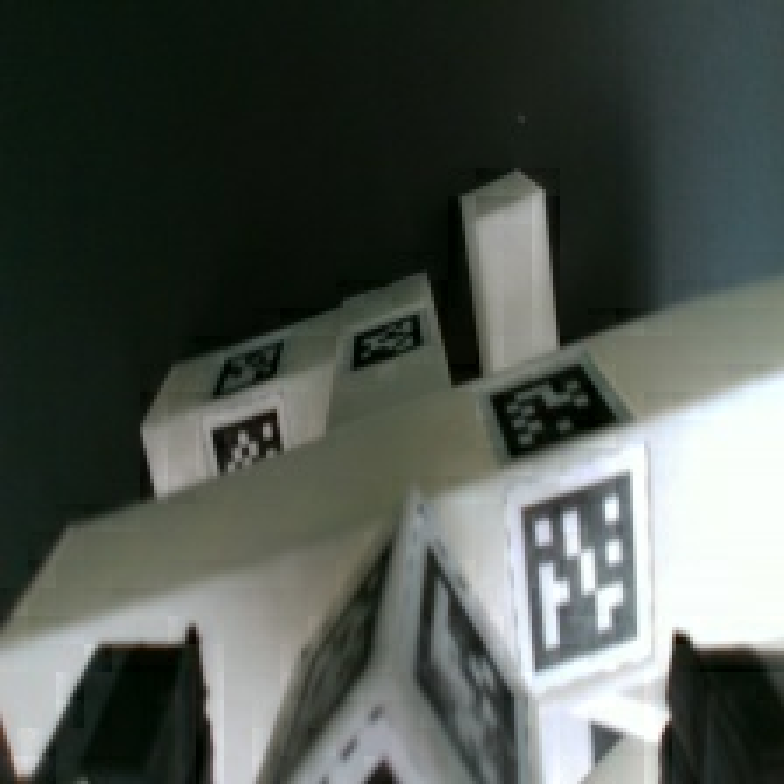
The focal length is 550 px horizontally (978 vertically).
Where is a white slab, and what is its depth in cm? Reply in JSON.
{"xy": [505, 222], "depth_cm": 16.1}
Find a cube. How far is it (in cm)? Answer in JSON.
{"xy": [411, 680], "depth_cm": 6.8}
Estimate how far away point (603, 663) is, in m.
0.108
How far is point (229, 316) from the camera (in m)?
0.193
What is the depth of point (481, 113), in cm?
18.5
